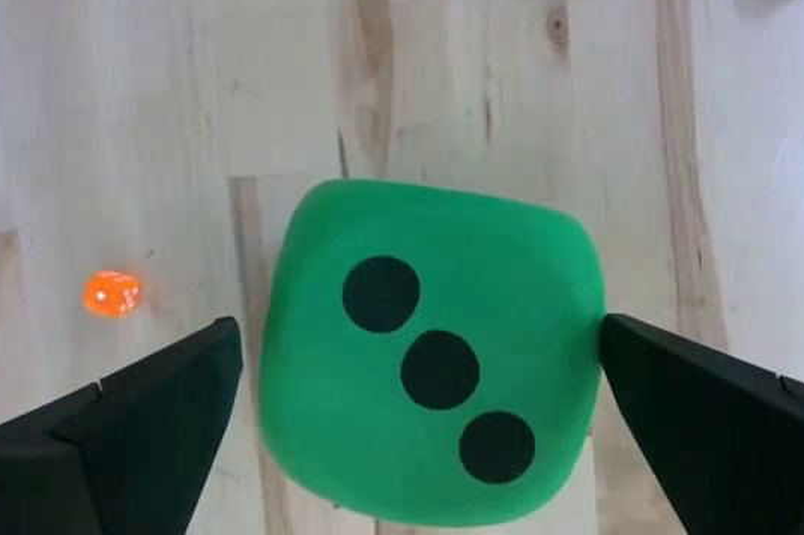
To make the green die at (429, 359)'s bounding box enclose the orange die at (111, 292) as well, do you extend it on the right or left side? left
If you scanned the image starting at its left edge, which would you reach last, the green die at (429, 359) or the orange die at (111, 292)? the green die
